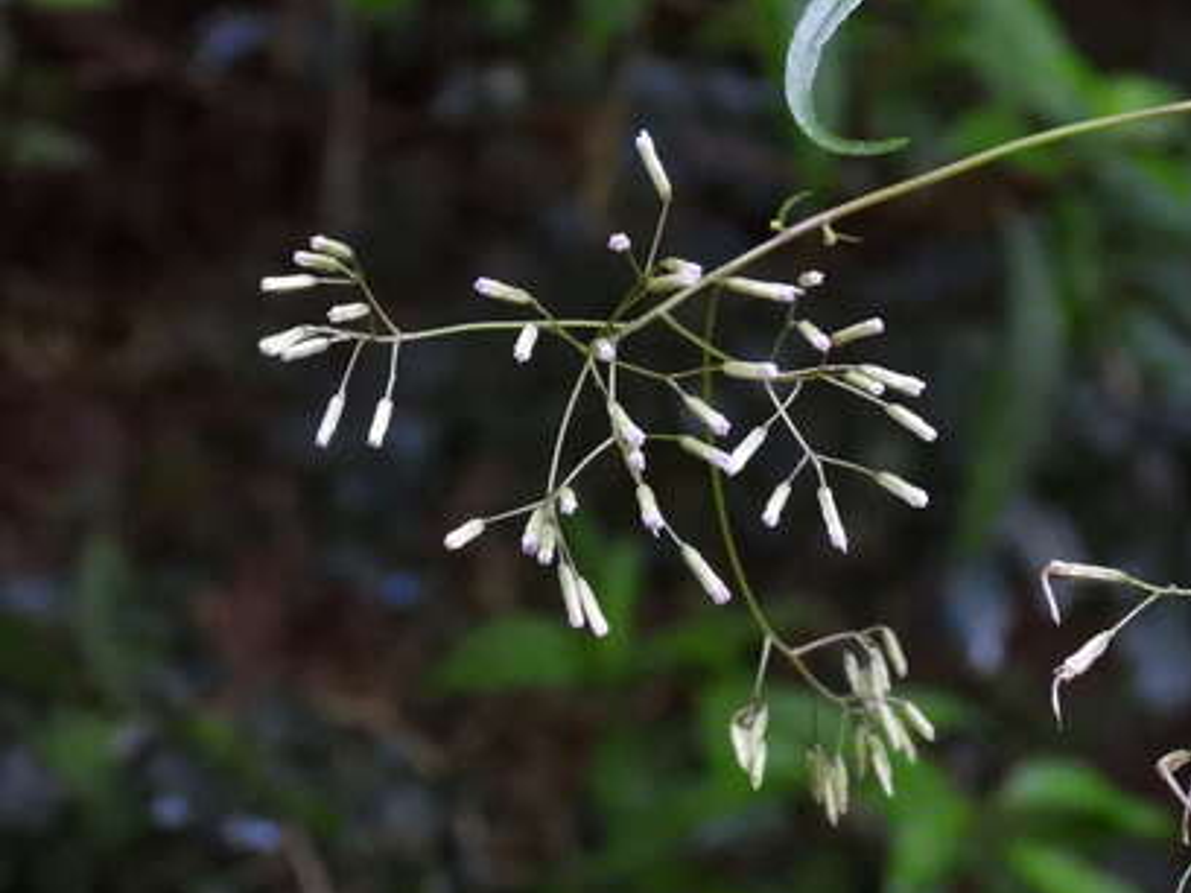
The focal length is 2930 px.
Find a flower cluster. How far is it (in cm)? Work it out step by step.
Position in the image: (652, 436)
Edge pixels: (319, 237), (926, 722)
Apparent span = sqrt((926 - 319)^2 + (722 - 237)^2) = 777 px
Real span: about 8.1 cm
Depth = focal length * real span / apparent span = 2930 * 8.1 / 777 = 30.5 cm
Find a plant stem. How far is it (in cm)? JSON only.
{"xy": [929, 182], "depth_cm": 28.6}
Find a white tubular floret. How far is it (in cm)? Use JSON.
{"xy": [1078, 666], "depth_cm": 28.2}
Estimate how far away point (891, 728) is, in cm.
30.5
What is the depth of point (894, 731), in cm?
30.4
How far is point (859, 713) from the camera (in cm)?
31.1
